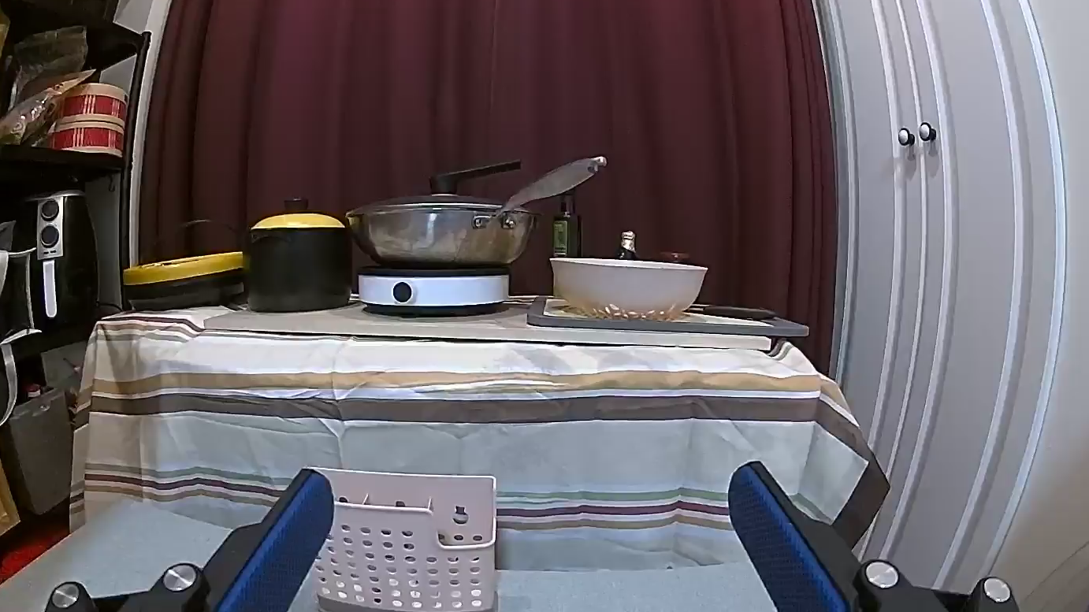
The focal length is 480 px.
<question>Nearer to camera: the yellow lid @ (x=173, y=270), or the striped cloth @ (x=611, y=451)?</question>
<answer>The closer one is the striped cloth.</answer>
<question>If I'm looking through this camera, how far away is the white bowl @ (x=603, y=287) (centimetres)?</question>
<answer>Somewhere near 64.3 centimetres.</answer>
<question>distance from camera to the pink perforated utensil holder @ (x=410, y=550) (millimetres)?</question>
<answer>Close to 389 millimetres.</answer>
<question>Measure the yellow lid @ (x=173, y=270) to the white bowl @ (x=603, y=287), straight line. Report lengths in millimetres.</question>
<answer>It's about 760 millimetres.</answer>
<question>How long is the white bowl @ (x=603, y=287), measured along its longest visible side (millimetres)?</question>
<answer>around 213 millimetres</answer>
